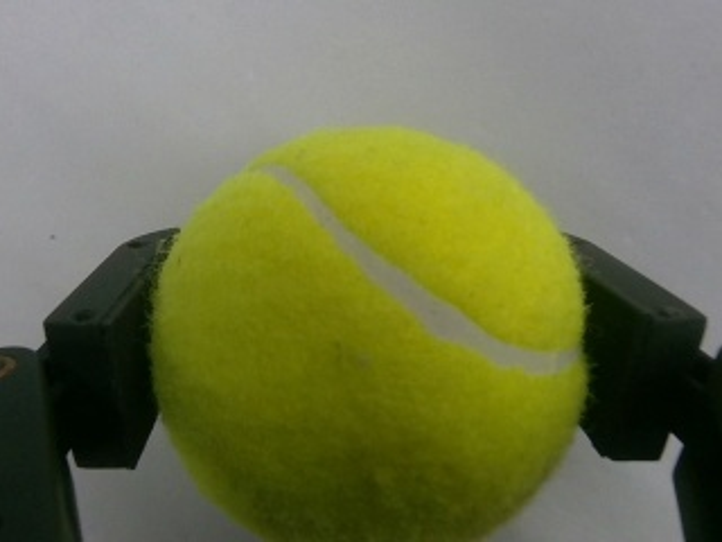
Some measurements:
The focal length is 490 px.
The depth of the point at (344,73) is 11.5 cm.
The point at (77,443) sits 7.2 cm from the camera.
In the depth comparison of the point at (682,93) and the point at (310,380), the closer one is the point at (310,380).
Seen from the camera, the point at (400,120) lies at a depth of 11.6 cm.
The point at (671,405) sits 7.9 cm from the camera.
